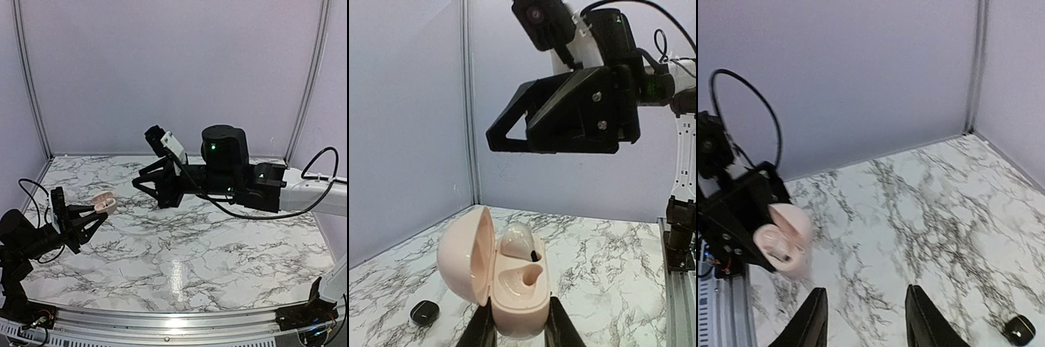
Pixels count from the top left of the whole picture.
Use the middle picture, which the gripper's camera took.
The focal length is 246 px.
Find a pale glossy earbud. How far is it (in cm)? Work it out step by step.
Location: (520, 242)
Edges: (502, 236), (534, 243)
Size in pixels = sqrt((534 - 502)^2 + (243 - 236)^2) = 33 px
True size ≈ 1.3 cm
Distance = focal length * true size / size in pixels = 246 * 1.3 / 33 = 9.7 cm
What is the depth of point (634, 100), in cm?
17.2
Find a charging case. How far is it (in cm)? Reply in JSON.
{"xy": [506, 281], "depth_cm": 8.2}
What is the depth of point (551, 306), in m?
0.08
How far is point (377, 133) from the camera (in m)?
0.62
